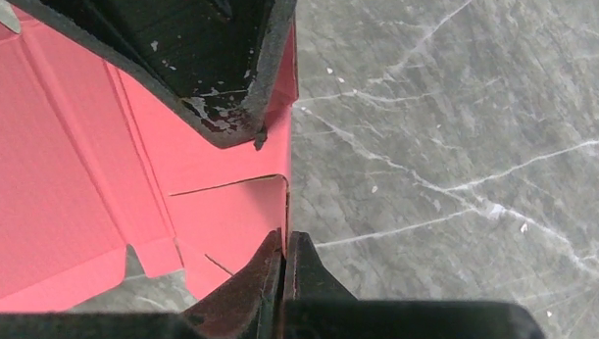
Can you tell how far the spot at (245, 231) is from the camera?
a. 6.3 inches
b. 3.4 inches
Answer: a. 6.3 inches
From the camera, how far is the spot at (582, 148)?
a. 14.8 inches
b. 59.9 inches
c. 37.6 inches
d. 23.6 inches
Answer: a. 14.8 inches
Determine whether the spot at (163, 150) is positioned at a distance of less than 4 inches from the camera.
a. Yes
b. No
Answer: b. No
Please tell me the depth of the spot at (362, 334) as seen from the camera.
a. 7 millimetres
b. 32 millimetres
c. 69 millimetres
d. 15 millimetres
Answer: b. 32 millimetres
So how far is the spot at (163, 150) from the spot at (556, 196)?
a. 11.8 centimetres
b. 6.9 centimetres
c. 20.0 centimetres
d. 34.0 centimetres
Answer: d. 34.0 centimetres
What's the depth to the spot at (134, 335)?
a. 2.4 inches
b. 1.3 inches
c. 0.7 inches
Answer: b. 1.3 inches
